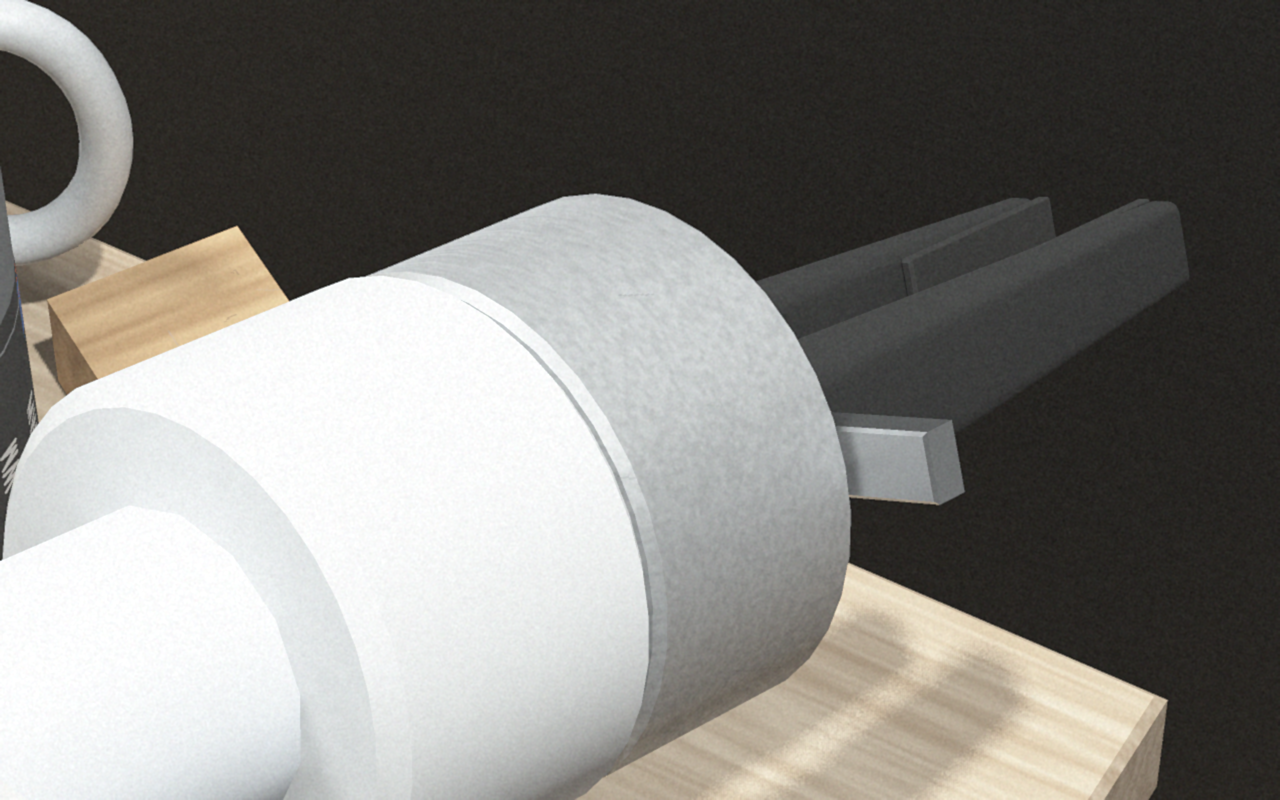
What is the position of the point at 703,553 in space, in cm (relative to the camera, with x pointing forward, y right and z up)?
(59.2, 0.8, -1.9)

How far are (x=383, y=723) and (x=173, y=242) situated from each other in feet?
3.306

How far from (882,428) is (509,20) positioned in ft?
2.598

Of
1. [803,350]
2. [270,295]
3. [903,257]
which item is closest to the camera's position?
[803,350]

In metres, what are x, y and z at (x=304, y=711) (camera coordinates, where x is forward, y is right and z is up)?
(0.565, -0.040, -0.037)

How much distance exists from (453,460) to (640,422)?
3.0cm

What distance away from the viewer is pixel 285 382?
0.568m

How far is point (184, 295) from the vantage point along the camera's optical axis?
35.36 inches

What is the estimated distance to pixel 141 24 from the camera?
1481 mm

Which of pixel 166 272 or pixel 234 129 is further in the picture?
pixel 234 129

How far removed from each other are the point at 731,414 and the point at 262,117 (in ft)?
2.946

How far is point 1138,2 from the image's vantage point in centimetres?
124.7

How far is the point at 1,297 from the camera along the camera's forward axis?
76.5 centimetres

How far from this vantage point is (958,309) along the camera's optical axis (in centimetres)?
64.6

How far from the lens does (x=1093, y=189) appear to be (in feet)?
4.279

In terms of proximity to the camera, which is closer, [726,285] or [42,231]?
[726,285]

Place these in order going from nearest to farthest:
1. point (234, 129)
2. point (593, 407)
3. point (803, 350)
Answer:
point (593, 407)
point (803, 350)
point (234, 129)

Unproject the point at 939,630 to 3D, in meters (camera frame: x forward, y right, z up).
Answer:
(0.872, 0.056, -0.043)

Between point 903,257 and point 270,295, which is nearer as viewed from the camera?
point 903,257

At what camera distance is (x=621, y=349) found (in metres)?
0.592

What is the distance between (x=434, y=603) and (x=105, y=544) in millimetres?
40

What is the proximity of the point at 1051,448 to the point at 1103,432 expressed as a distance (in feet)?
0.074

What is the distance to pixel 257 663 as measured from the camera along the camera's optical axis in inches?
22.06
